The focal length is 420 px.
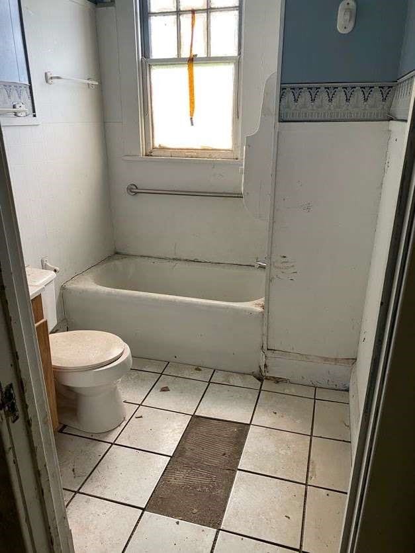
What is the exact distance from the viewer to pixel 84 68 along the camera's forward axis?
2.55 meters

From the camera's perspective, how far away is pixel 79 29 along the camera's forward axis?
2.47 m

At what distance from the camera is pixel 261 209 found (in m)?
2.14

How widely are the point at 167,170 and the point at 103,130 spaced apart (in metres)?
0.52

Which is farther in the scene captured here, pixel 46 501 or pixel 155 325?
pixel 155 325

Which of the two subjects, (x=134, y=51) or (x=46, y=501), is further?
(x=134, y=51)

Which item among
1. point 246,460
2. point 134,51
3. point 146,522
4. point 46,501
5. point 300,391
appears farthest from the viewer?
point 134,51

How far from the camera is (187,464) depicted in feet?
5.72

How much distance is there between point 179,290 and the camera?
9.78 feet

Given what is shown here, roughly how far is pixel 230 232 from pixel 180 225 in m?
0.36

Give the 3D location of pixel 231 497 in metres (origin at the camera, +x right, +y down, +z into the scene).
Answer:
(0.09, 0.84, 1.59)

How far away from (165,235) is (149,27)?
1.33 metres

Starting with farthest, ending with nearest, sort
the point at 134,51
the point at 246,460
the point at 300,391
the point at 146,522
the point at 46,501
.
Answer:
1. the point at 134,51
2. the point at 300,391
3. the point at 246,460
4. the point at 146,522
5. the point at 46,501

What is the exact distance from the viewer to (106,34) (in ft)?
8.63

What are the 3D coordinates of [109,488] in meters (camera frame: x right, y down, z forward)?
(-0.38, 0.82, 1.63)

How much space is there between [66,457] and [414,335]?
160 cm

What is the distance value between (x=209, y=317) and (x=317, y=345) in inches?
23.3

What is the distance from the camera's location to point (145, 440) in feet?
6.13

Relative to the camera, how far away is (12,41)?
6.38ft

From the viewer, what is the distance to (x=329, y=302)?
2119 millimetres

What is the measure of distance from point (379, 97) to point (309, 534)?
1723 mm

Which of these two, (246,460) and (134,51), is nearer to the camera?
(246,460)

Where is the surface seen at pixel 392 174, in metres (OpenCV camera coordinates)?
(0.73, -0.40, 1.65)
